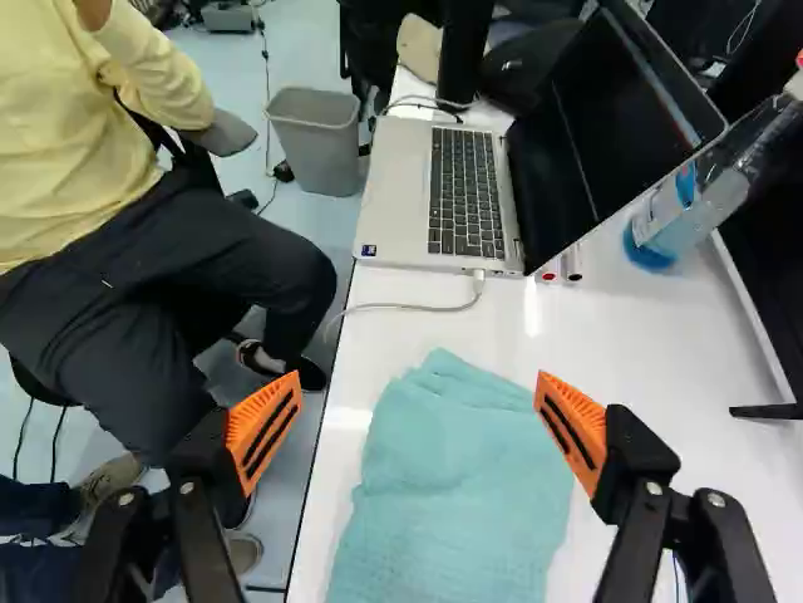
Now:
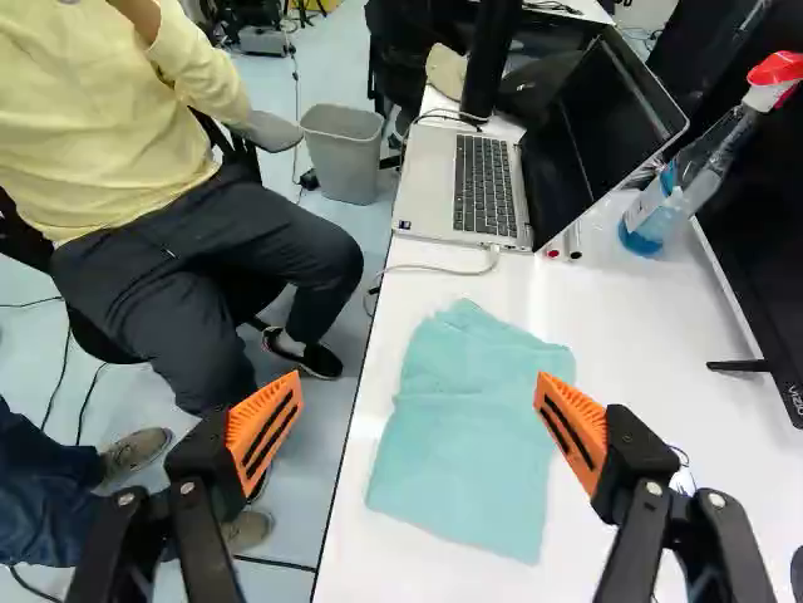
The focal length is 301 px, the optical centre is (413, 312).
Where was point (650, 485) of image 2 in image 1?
on the gripper
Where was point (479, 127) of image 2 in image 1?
[459, 116]
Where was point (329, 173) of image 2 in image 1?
[304, 164]
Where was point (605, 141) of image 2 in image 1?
[611, 141]
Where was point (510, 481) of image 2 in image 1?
[498, 601]
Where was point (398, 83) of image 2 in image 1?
[370, 61]
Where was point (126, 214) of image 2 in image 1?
[53, 242]
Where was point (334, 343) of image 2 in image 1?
[316, 355]
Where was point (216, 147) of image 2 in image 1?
[163, 151]
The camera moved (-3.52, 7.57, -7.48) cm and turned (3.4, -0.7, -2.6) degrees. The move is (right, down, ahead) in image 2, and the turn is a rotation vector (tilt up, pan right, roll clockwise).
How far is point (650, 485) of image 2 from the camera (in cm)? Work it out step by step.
Match in image 1: it moves with the camera, so can't triangulate
Depth ≈ 10.4 cm
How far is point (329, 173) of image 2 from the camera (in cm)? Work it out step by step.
Match in image 1: (304, 164)
Lens distortion: small
Without the rotation = (304, 164) rotated by (-3.4, 0.7, 2.6) degrees = (317, 182)
Shift in x = 317 − 329 = -12 px
Pixels from centre = 317 − 413 = -96 px
Depth = (focal length × move right − pixels from centre × move ahead) ÷ shift = (301 × (-3.52) − (-96) × (-7.48)) ÷ (-12) = (-1059.52 − 718.08) ÷ (-12) = -1777.6 ÷ (-12) = 148.1 cm
